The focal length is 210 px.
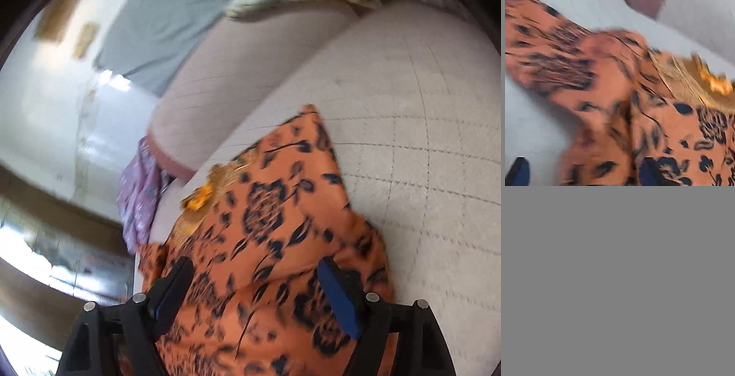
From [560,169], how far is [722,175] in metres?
0.197

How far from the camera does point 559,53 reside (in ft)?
0.733

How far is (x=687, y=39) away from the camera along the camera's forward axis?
474 millimetres

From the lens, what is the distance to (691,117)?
10.30 inches

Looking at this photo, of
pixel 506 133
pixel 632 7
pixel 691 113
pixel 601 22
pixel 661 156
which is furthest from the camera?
pixel 632 7

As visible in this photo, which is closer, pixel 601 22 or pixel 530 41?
pixel 530 41

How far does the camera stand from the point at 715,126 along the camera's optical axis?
28.0 cm

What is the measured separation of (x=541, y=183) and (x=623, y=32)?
0.645 feet

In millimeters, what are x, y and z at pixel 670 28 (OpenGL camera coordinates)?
(130, 161, -504)

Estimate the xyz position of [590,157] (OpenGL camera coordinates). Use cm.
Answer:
(-2.4, -5.5, -17.1)

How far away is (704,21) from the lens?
514mm

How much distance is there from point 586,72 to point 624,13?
0.810 ft

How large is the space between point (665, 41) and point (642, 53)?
16.4 centimetres

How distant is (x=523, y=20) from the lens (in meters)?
0.247

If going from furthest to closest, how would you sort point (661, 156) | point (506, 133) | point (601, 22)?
point (601, 22)
point (661, 156)
point (506, 133)

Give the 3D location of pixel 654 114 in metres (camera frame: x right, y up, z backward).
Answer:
(0.038, -0.023, -0.231)

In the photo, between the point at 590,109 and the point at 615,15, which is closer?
the point at 590,109

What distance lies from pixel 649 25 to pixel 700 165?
0.989 ft

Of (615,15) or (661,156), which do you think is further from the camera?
(615,15)

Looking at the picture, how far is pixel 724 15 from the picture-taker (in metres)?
0.500

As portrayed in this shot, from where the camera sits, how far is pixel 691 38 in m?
0.487

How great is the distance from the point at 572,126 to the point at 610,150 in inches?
1.93

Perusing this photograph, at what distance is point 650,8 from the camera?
504mm
